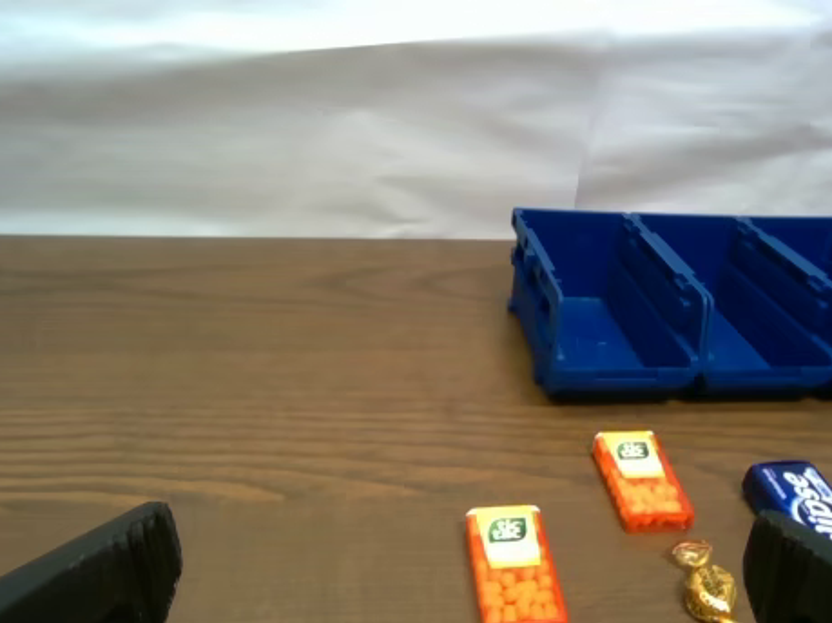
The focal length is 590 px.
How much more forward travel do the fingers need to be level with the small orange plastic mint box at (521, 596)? Roughly 11.2 cm.
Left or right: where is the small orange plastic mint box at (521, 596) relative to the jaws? It's right for the small orange plastic mint box at (521, 596).
